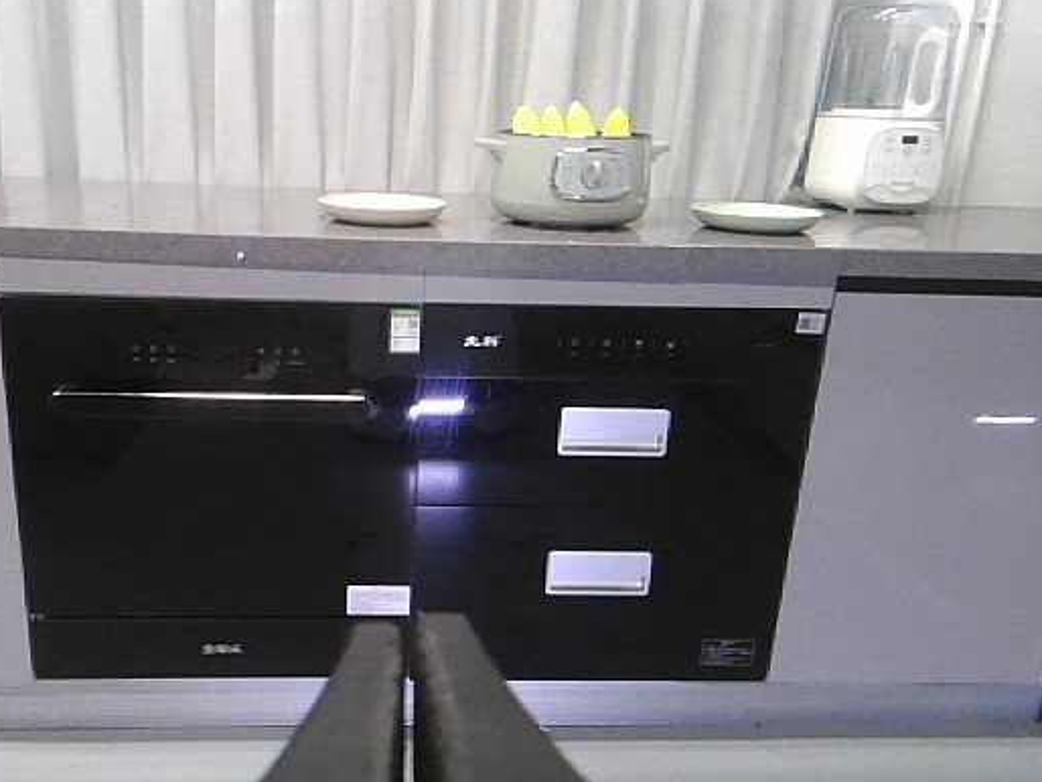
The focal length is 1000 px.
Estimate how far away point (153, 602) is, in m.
1.538
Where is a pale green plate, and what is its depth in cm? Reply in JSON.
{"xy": [757, 217], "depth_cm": 148.9}
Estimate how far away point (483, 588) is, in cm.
156.6
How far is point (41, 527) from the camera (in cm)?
148.4
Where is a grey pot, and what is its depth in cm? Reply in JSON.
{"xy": [574, 181], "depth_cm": 144.3}
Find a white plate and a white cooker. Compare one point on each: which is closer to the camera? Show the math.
White plate: pixel (382, 209), depth: about 143.9 cm
White cooker: pixel (878, 110), depth: about 182.7 cm
Compare the depths: 143.9 < 182.7
Closer to the camera: white plate
